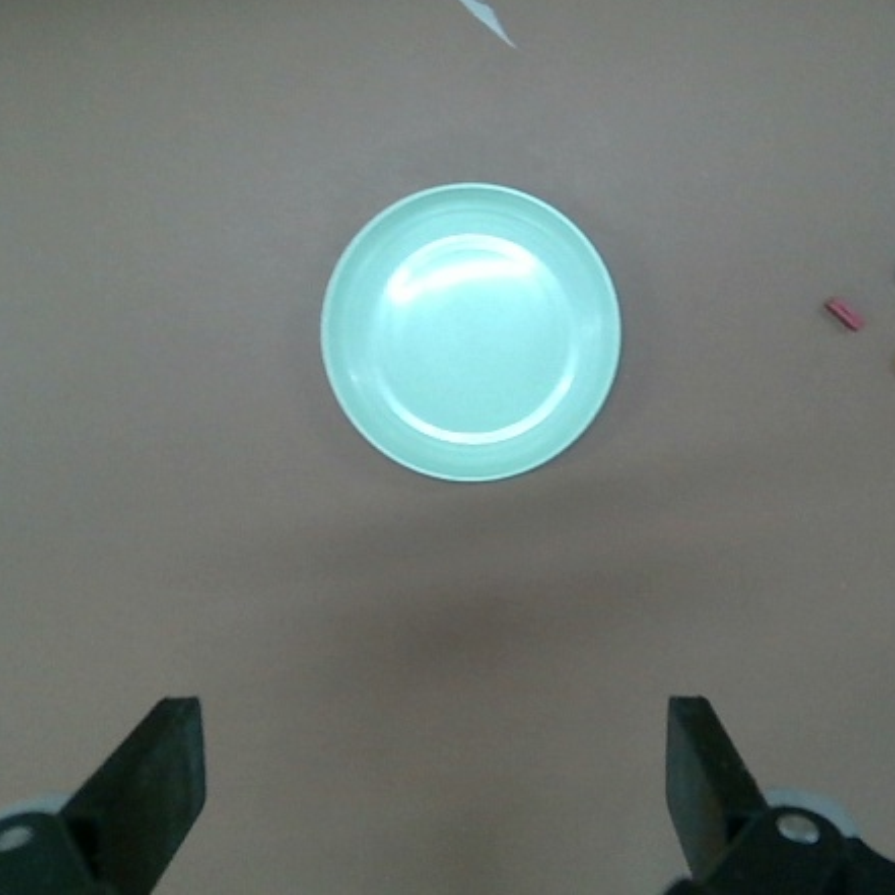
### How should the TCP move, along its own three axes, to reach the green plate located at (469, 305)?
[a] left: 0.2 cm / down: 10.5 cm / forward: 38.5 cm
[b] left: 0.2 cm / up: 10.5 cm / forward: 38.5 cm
[b] left: 0.2 cm / up: 10.5 cm / forward: 38.5 cm

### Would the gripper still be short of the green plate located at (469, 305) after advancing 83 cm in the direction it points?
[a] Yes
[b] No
[b] No

